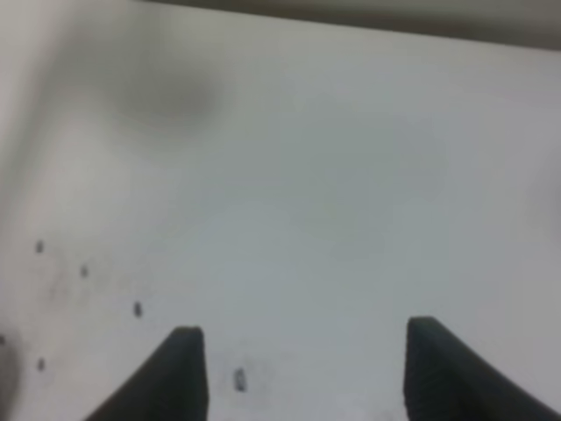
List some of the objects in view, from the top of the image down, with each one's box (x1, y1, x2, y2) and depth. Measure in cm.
small black speck: [133, 302, 143, 318], 36.1 cm
small black speck: [234, 368, 247, 393], 29.7 cm

